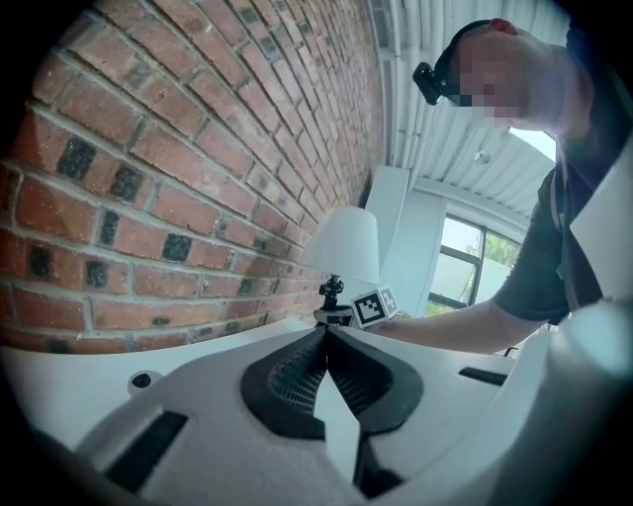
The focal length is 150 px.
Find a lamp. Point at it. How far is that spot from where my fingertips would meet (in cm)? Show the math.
Where the fingertips would meet: at (331, 322), depth ≈ 11.0 cm
Lamp: at (343, 243), depth ≈ 32.3 cm
Ahead = object depth − fingertip depth = 32.3 − 11.0 = 21.3 cm
Right of the fingertips ≈ 4.2 cm
Down from the fingertips ≈ -7.6 cm
Straight-line distance = √(ahead² + right² + down²) = √(21.3² + 4.2² + (-7.6)²) = 23.0 cm
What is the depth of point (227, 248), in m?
0.266
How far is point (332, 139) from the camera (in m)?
0.482
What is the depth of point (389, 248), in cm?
95.9
